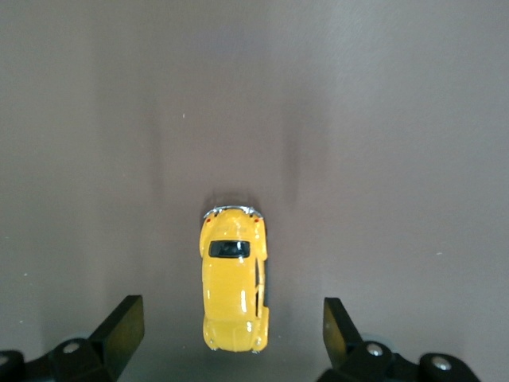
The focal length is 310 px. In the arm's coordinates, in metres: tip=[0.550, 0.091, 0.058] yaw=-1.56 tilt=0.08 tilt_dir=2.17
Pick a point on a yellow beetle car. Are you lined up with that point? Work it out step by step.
Yellow beetle car: pixel (235, 278)
Where the gripper would land: (242, 279)
Offset right in the image ≈ -0.004 m
Offset up in the image ≈ 0.001 m
Image right, in the arm's axes = (cos(yaw), sin(yaw)) = (cos(-1.56), sin(-1.56)) = (0.011, -1.000)
Image up, in the arm's axes = (-sin(yaw), cos(yaw)) = (1.000, 0.011)
Move = offset right * image right + offset up * image up = -0.004 * (0.011, -1.000) + 0.001 * (1.000, 0.011) = (0.001, 0.004) m
Goal = tip + move = (0.550, 0.091) + (0.001, 0.004) = (0.551, 0.095) m
Distance to move = sqrt(0.001^2 + 0.004^2) = 0.004 m
Lined up (within 0.02 m)? 0.004 < 0.02, so yes
